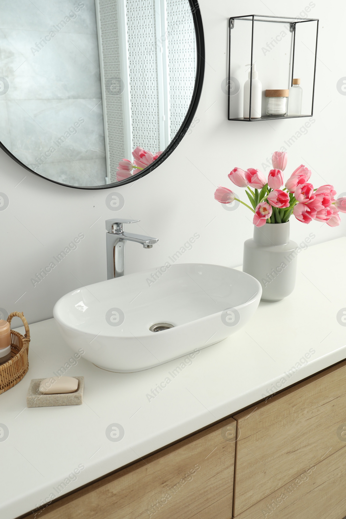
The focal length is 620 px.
What's the physical length of the stone soap dish in centimetres? Don't use digits.
Twelve centimetres.
What is the real-world size of the white ceramic vase at its longest in centimetres? Don't use digits.
Twenty-one centimetres.
So which is further, the wall-mounted metal shelf or the stone soap dish?
The wall-mounted metal shelf.
Need to know how long the white plastic bottle at (254, 95) is before moving on. Report lengths in centimetres. Don't use digits.
Sixteen centimetres.
The white plastic bottle at (254, 95) width in centimetres? Don't use digits.
Five centimetres.
is the white ceramic vase thinner than 7.6 centimetres across
Write 1 for yes and 0 for no.
0
Could you estimate how far the white ceramic vase is from the camera in centimetres? Don't use digits.
One hundred seventy-three centimetres.
